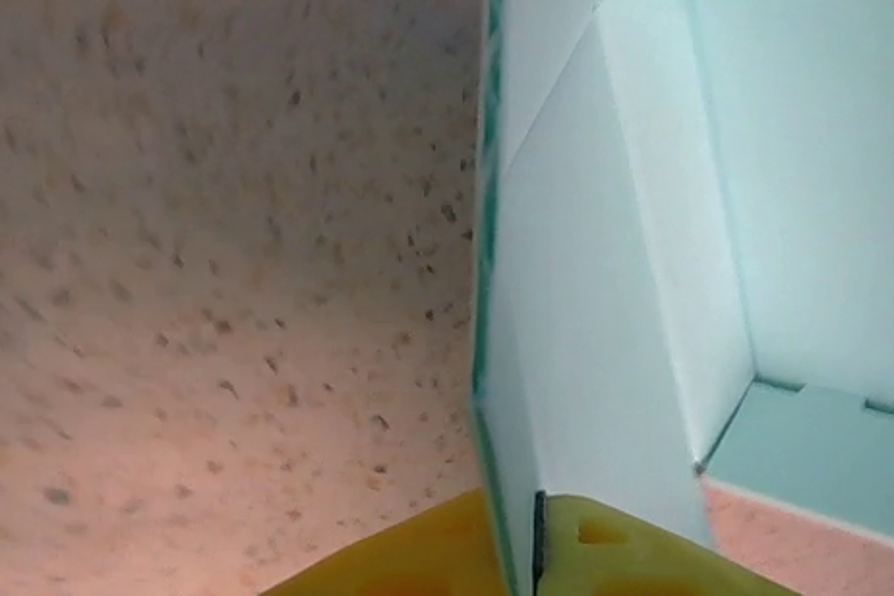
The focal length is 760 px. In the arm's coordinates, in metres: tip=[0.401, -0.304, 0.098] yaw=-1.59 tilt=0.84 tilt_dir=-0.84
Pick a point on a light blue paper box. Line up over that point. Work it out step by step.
Light blue paper box: pixel (807, 171)
Where the gripper would land: (282, 438)
Offset right in the picture ≈ 0.122 m
Offset up in the picture ≈ 0.064 m
Picture right, in the arm's axes = (cos(yaw), sin(yaw)) = (cos(-1.59), sin(-1.59)) = (-0.019, -1.000)
Picture up, in the arm's axes = (-sin(yaw), cos(yaw)) = (1.000, -0.019)
Move = offset right × picture right + offset up × picture up = 0.122 × (-0.019, -1.000) + 0.064 × (1.000, -0.019) = (0.062, -0.123) m
Goal = tip + move = (0.401, -0.304) + (0.062, -0.123) = (0.463, -0.427) m
Distance to move = √(0.062² + (-0.123)²) = 0.138 m
Lined up before the move (within 0.02 m)? 0.138 ≥ 0.02, so no
